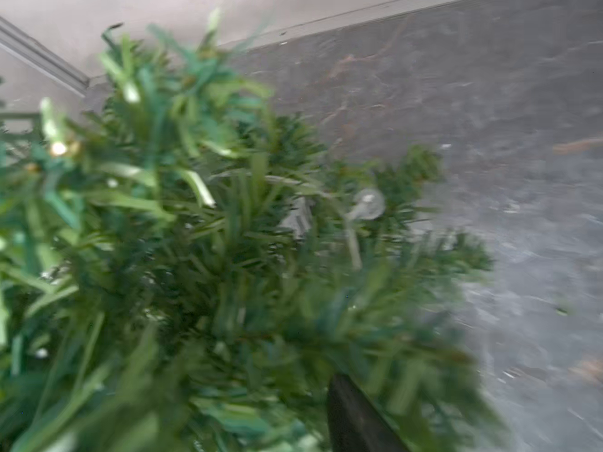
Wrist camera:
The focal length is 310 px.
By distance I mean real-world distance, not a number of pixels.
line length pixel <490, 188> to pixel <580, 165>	6.4 centimeters
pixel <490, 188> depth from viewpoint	32.6 centimeters
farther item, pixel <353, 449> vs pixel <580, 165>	pixel <580, 165>
